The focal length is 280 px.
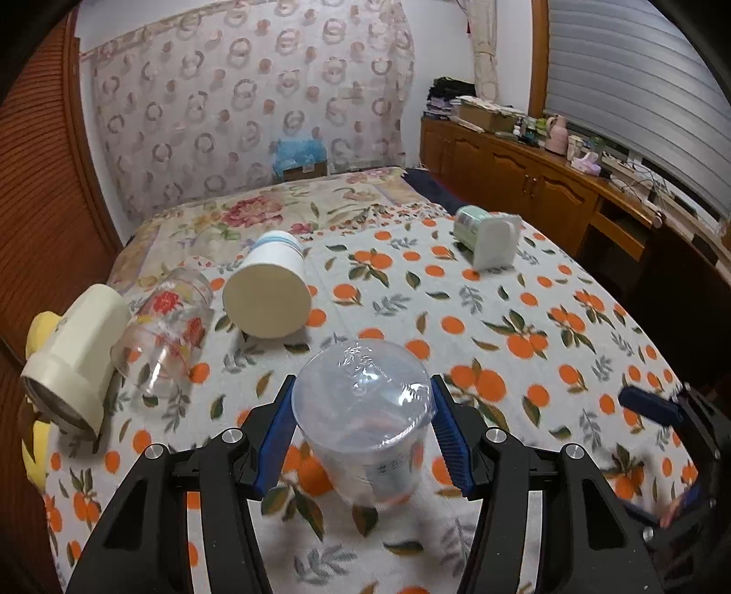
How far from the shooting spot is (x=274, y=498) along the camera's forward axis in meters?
0.138

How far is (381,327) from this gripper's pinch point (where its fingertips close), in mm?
108

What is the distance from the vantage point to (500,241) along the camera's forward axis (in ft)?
0.910

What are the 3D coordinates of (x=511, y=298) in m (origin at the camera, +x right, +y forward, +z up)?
(0.149, 0.260, 0.012)

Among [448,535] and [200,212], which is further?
[200,212]

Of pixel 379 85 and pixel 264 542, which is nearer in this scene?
pixel 264 542

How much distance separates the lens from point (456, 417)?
0.087 m

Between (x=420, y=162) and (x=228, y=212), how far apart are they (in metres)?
1.692

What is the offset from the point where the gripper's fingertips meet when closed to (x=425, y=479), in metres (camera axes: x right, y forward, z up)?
(0.037, 0.016, -0.069)

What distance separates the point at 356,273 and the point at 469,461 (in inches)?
9.30

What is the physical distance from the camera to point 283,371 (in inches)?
8.09

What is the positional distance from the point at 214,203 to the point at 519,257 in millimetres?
1303

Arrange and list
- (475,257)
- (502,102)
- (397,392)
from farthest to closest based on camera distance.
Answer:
(502,102) → (475,257) → (397,392)

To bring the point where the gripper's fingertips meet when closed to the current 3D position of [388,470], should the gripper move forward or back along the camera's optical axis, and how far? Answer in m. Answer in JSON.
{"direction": "back", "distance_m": 0.036}

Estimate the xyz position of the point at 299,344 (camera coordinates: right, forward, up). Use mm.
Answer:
(-54, 224, -28)

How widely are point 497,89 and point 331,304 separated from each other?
2.216 m

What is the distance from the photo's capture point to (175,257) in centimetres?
79.0

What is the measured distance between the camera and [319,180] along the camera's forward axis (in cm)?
128.0

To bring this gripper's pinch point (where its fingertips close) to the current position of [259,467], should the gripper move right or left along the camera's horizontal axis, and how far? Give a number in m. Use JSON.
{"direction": "left", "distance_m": 0.030}

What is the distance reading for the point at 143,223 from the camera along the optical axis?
0.986 m

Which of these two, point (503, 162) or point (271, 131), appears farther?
point (271, 131)

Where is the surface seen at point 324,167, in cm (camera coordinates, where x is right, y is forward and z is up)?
(-27.4, 170.9, 96.1)

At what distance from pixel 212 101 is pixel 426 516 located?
2149 mm

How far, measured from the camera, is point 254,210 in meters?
1.049

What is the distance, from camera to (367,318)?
24.3cm

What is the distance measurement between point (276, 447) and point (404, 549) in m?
0.110

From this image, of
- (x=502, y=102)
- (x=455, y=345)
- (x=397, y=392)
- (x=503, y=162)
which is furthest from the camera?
(x=502, y=102)
